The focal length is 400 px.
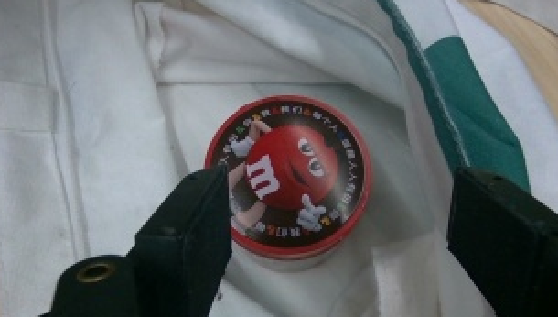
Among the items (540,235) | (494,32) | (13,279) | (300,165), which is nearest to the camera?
(540,235)

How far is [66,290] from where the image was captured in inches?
2.46

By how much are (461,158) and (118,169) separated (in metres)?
0.167

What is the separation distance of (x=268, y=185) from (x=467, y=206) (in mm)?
76

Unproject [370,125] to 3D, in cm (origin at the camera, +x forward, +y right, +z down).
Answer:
(23.7, 5.5, -2.0)

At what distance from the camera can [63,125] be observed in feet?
0.700

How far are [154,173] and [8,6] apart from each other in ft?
0.366

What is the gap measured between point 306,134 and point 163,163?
9.4 cm

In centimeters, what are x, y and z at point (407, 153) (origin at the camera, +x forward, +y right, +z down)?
(22.9, 7.5, -0.3)

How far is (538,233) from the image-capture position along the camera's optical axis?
6.6 centimetres

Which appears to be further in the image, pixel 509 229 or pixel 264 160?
pixel 264 160

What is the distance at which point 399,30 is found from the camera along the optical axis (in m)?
0.153

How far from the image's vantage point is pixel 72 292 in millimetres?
62

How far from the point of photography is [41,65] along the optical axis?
218 millimetres

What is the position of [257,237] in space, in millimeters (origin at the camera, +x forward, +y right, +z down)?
(143, -8, 28)

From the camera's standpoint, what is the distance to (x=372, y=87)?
18.8cm

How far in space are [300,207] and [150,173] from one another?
0.099 m

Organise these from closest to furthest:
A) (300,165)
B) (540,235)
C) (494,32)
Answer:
(540,235) < (300,165) < (494,32)

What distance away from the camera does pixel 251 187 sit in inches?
5.81

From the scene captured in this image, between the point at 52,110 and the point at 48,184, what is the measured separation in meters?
0.040

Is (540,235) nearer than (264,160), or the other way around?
(540,235)

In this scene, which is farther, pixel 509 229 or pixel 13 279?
pixel 13 279

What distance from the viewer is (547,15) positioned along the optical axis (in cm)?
26.1
